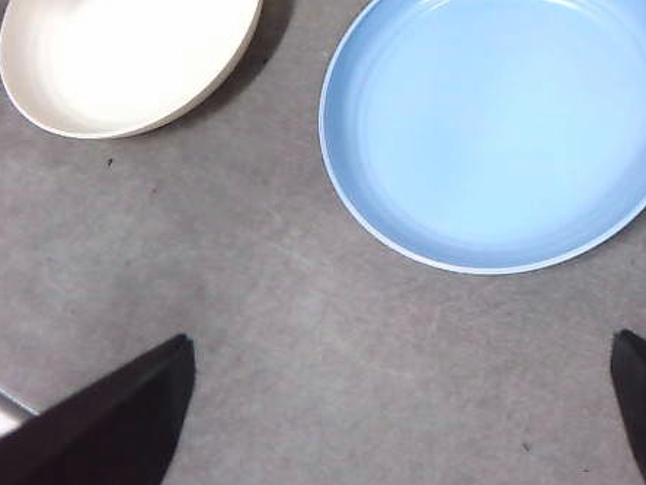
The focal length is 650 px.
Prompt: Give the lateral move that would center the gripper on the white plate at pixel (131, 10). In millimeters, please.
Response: Best guess: 195mm left.

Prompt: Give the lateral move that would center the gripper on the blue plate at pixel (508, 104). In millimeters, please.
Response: Best guess: 60mm right.

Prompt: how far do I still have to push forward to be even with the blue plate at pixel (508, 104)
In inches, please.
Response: 10.5in ahead.

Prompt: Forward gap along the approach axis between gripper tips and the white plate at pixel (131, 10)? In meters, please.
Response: 0.385m more.

